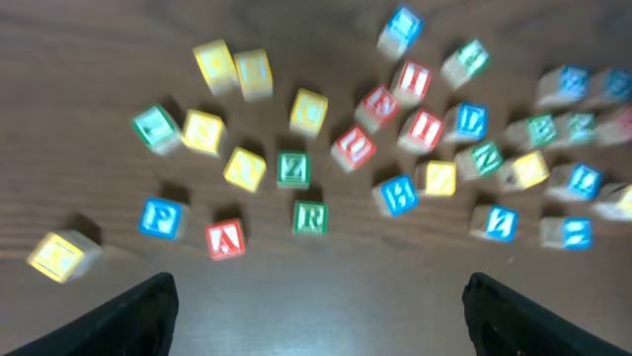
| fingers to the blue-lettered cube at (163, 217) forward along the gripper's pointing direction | 16.4 centimetres |
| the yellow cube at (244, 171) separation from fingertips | 21.0 centimetres |
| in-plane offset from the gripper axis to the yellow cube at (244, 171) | left 6.6 centimetres, then down 5.0 centimetres |
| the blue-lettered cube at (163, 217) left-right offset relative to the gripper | left 13.4 centimetres |
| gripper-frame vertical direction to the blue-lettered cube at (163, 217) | down |
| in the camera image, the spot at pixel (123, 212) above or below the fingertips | above |
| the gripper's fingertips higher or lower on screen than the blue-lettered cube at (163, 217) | lower |
